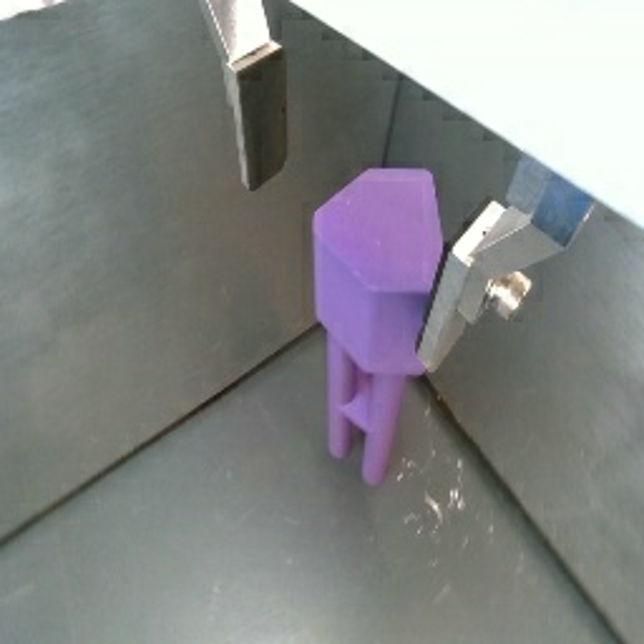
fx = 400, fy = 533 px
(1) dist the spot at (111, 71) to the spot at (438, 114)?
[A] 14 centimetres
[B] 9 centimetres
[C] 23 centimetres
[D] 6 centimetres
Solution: [C] 23 centimetres
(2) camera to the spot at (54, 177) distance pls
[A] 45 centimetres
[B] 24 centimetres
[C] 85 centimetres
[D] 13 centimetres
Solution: [B] 24 centimetres
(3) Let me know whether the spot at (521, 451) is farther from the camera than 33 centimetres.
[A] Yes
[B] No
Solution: [B] No
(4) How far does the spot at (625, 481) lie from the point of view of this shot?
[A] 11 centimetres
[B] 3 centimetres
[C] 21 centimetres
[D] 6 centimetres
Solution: [C] 21 centimetres
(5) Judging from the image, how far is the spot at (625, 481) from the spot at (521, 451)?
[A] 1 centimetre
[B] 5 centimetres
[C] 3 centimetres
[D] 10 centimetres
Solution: [B] 5 centimetres
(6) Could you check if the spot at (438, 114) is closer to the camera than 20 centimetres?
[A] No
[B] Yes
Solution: [A] No
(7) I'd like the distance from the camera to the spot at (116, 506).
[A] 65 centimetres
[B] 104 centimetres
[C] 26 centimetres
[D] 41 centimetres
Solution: [C] 26 centimetres
